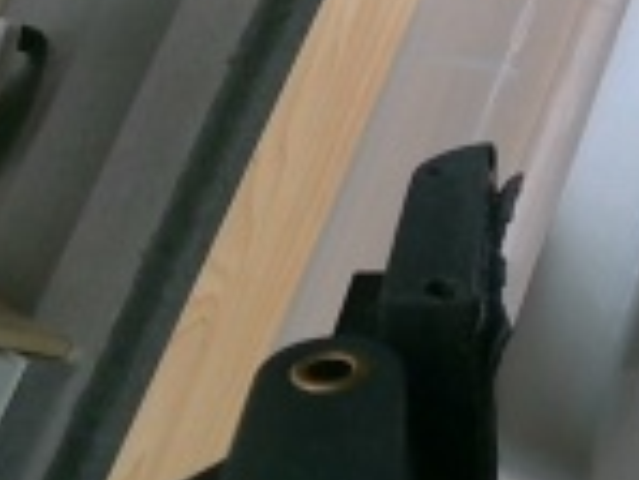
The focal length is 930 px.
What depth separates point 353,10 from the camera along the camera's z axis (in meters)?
0.479

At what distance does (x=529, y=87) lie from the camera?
0.384 m

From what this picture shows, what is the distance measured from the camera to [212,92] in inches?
60.43

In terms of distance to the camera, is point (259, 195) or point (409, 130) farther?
point (259, 195)

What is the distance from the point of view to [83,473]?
1459 millimetres

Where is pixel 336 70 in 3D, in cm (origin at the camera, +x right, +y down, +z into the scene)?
(1.0, -8.6, 47.3)

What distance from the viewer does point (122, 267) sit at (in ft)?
5.078

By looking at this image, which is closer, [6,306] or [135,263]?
[135,263]

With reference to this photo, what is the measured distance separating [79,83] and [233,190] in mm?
512

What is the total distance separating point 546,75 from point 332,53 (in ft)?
0.443

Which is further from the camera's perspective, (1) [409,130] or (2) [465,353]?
(1) [409,130]

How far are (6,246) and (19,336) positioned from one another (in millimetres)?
308

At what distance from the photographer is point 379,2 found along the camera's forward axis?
46.8 cm

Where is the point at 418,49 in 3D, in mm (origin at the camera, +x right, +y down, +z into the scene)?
(47, -90, 435)

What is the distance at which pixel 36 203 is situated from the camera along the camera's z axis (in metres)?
1.761

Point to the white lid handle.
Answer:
(628,173)

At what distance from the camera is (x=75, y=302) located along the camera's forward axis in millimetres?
1598

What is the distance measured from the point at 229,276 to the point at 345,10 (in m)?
0.147
